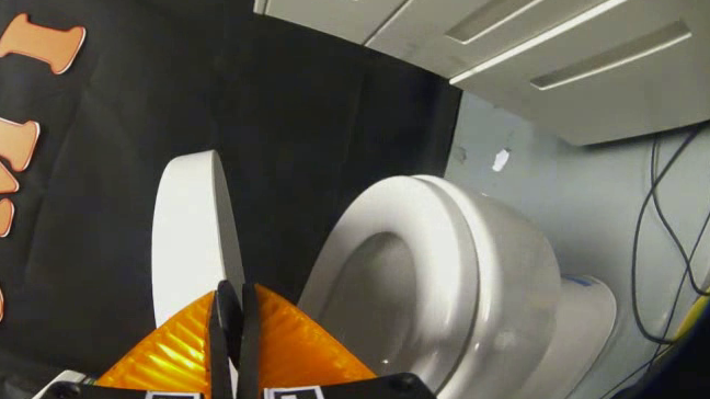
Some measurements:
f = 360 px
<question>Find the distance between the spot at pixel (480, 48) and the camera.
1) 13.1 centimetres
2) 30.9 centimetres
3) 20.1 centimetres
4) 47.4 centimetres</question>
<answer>2</answer>
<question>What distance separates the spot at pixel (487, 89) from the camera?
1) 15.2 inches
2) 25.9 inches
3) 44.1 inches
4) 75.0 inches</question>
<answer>1</answer>
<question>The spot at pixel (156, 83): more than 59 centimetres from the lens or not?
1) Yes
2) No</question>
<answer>1</answer>
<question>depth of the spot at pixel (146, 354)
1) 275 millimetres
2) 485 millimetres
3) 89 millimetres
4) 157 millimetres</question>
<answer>3</answer>
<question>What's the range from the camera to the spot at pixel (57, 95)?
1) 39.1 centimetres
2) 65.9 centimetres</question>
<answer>2</answer>
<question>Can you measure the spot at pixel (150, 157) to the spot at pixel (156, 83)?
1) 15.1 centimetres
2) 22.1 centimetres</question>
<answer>2</answer>
